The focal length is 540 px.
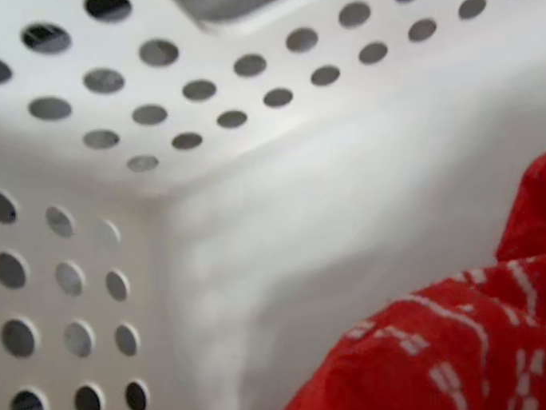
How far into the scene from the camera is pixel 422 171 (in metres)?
0.15

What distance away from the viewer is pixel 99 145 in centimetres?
16.2

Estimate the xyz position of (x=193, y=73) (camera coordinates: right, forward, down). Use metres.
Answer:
(-0.017, 0.146, -0.030)

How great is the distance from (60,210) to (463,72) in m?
0.12

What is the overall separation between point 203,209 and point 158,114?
37 millimetres

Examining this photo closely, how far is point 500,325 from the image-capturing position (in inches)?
3.39

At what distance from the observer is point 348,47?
145 millimetres

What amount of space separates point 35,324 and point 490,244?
0.365 ft

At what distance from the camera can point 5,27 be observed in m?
0.13

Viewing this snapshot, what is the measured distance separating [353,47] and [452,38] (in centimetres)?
2.9

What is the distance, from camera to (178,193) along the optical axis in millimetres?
186

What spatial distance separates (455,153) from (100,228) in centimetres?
10.2

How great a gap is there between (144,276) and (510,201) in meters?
0.11

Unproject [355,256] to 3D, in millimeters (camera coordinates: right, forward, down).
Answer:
(25, 158, 14)

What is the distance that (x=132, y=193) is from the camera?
0.590 feet

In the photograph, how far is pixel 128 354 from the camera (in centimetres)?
16.0

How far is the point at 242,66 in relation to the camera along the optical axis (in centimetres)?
14.6

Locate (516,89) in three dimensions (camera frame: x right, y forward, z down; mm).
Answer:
(70, 146, -32)
